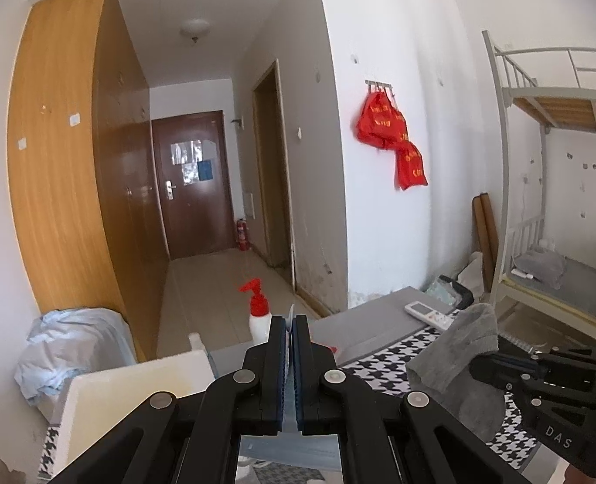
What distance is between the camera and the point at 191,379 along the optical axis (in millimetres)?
237

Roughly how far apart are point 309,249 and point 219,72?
2.842 metres

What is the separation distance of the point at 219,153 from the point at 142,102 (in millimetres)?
1359

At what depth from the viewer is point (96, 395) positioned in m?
0.201

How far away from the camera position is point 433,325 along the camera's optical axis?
0.507 meters

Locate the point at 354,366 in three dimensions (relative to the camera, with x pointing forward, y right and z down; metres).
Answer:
(0.439, 0.104, 0.222)

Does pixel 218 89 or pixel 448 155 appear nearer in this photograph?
pixel 448 155

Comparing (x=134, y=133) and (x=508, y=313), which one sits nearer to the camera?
(x=508, y=313)

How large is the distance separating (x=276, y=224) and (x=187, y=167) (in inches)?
63.67

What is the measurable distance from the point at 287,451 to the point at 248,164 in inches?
131.36

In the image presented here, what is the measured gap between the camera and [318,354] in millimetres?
87

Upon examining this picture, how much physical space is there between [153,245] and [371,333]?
2522mm

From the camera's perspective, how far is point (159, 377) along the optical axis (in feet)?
0.784

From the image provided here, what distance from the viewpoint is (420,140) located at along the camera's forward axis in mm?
1554

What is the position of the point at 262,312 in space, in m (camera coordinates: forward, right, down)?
(0.369, -0.050, 0.100)

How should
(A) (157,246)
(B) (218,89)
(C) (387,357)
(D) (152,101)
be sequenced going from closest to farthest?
1. (C) (387,357)
2. (A) (157,246)
3. (D) (152,101)
4. (B) (218,89)

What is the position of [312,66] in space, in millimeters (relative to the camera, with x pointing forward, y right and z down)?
(1409, 99, -1096)

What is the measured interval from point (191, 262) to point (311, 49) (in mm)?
2951

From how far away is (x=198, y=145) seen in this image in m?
3.377

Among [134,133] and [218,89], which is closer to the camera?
[134,133]

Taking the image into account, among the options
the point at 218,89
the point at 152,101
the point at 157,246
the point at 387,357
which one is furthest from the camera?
the point at 218,89

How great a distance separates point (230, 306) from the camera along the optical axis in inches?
86.72

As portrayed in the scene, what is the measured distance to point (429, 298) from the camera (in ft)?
2.105
